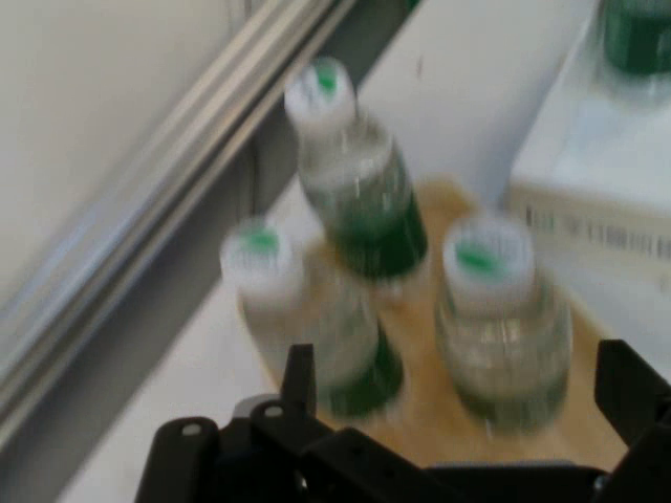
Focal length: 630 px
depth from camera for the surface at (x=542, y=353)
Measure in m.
0.256
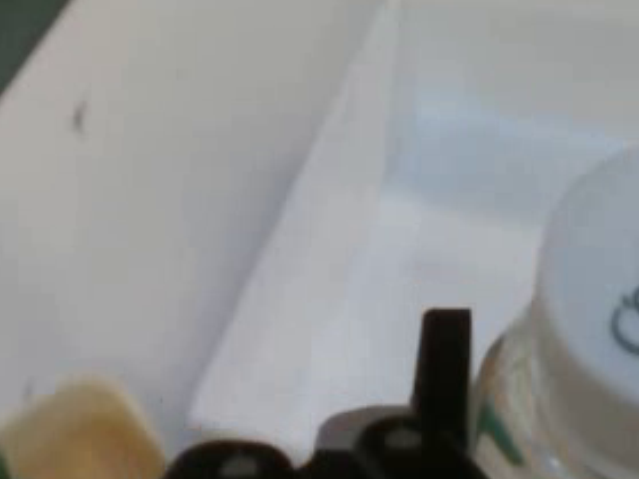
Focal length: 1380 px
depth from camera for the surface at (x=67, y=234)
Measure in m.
0.573
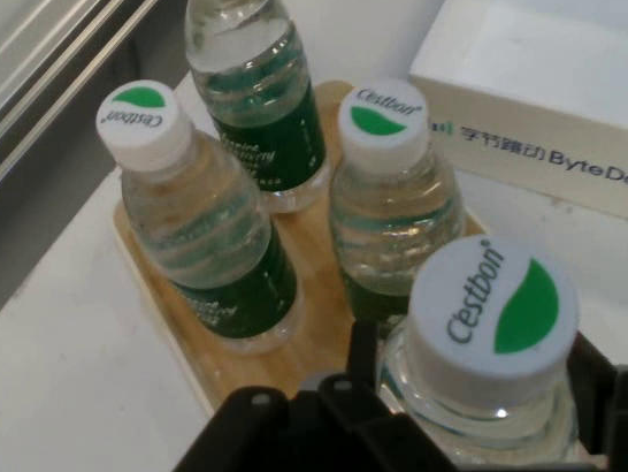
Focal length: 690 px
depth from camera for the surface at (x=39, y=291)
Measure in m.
0.459
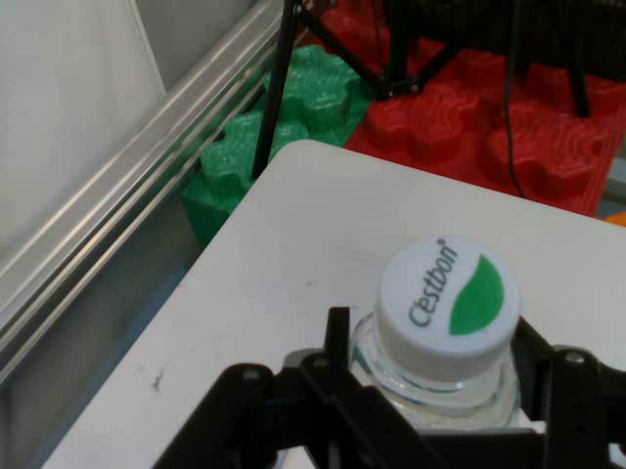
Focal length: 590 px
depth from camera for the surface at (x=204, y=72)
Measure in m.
0.766
